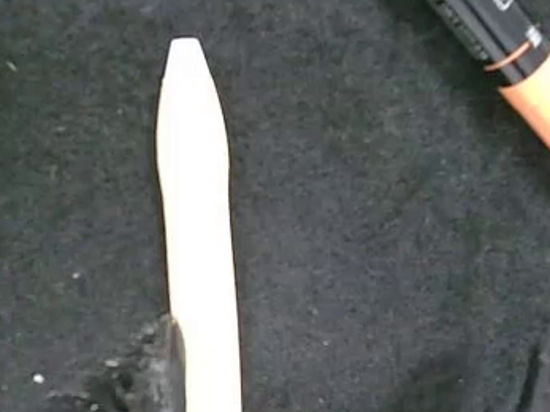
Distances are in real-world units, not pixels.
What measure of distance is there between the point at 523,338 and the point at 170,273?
73mm

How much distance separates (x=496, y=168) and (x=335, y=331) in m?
0.042

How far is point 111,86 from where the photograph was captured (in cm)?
11.8

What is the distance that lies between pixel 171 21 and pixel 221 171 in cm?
2.5

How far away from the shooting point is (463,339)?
0.143 metres

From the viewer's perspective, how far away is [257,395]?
0.137m

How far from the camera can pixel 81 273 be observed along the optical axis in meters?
0.124

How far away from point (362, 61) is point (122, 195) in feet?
0.154

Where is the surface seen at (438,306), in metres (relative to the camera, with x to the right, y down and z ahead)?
(0.032, 0.020, 0.140)

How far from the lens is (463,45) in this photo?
12.7 centimetres

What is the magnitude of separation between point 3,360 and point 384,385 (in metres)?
0.072

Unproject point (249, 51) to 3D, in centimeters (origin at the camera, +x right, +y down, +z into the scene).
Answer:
(-0.4, -2.5, 12.0)

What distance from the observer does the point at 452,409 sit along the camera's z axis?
0.147 meters

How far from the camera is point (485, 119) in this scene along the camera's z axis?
0.433 ft

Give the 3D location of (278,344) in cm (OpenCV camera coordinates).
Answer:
(0.1, 2.6, 13.5)

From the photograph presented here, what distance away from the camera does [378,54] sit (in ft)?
0.410

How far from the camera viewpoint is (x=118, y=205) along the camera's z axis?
123 millimetres

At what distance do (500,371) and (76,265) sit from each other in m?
0.087
